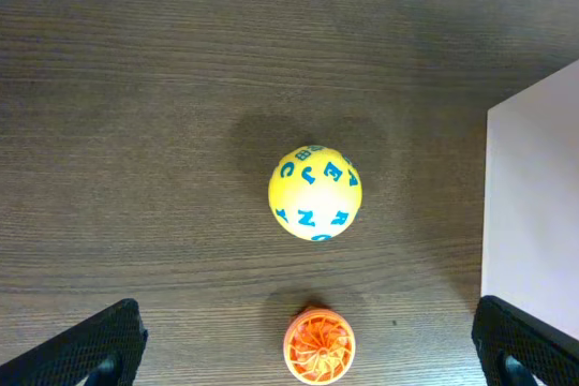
Would reaching the yellow ball require the gripper fingertips to move farther than 30 cm in a straight line? Write 1 for yes and 0 for no.
0
If the robot picked up the yellow ball and carried it over to the orange disc, would it move up or down in the image?
down
In the direction the gripper is pointing, would moving 7 cm leave the fingertips short of the orange disc? Write 1 for yes and 0 for no.
1
